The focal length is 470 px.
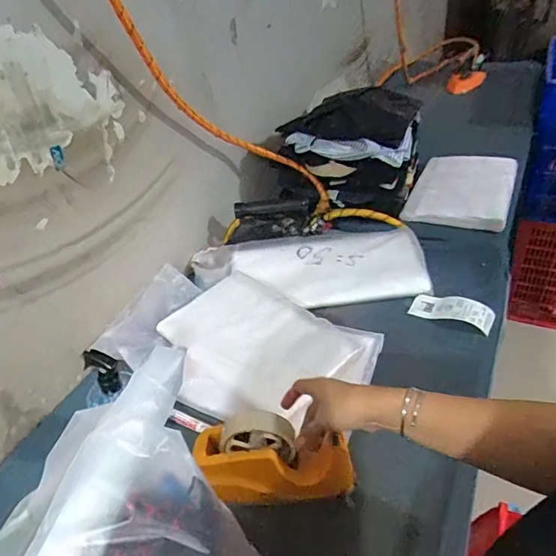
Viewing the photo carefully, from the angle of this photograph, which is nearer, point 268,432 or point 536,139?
point 268,432

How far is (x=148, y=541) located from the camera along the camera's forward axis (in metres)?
0.220

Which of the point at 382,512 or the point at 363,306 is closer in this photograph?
the point at 382,512

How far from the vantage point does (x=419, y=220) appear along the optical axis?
112.7cm

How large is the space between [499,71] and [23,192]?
2.031 meters

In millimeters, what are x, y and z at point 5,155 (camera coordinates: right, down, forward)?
(-338, -152, 582)

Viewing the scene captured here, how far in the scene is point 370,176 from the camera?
103.8cm

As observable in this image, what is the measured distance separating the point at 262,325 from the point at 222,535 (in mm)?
548

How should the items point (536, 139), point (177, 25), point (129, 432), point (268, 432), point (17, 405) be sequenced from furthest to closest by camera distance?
point (536, 139), point (177, 25), point (17, 405), point (268, 432), point (129, 432)

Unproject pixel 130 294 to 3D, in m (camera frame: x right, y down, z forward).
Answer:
(-0.267, 0.029, 0.846)

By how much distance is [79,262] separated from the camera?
0.723 m

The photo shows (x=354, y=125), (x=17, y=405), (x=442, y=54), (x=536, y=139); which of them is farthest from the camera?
(x=442, y=54)

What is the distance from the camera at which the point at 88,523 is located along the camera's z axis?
22.2 cm

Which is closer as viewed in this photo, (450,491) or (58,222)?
(450,491)

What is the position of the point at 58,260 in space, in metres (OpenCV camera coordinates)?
(-0.323, -0.026, 0.688)

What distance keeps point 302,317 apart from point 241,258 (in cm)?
24.1

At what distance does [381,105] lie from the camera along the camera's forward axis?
1128 millimetres

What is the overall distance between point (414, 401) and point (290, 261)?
1.665 feet

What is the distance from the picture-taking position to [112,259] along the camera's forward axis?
2.601ft

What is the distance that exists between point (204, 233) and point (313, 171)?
0.286 metres

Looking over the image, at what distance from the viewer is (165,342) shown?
2.707 feet

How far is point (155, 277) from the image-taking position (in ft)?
2.883

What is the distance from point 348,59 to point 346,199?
836 millimetres
